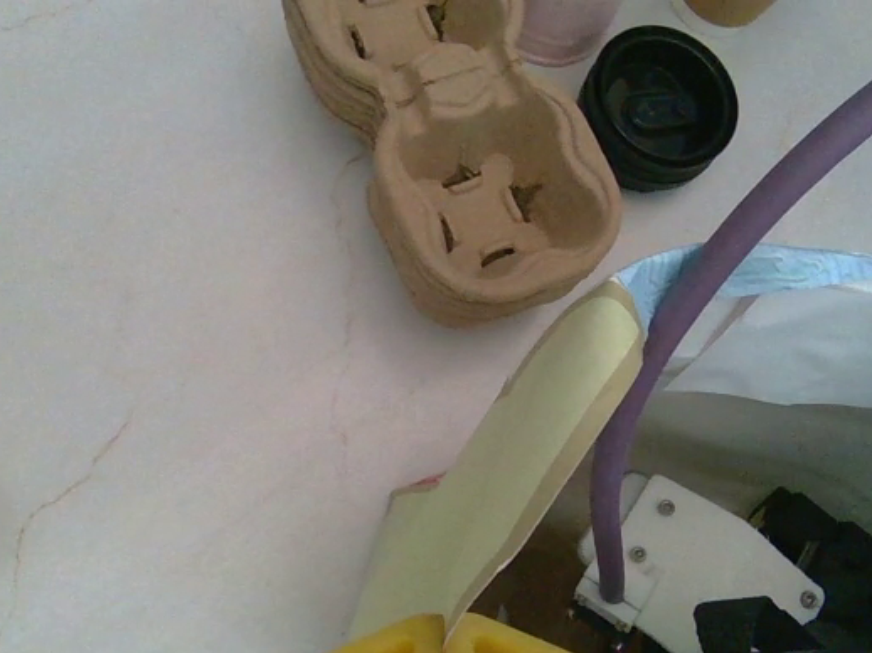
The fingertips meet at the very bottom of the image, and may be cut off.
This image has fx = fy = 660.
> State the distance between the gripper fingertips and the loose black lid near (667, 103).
395 mm
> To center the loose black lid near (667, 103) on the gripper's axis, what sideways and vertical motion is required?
right by 136 mm / up by 63 mm
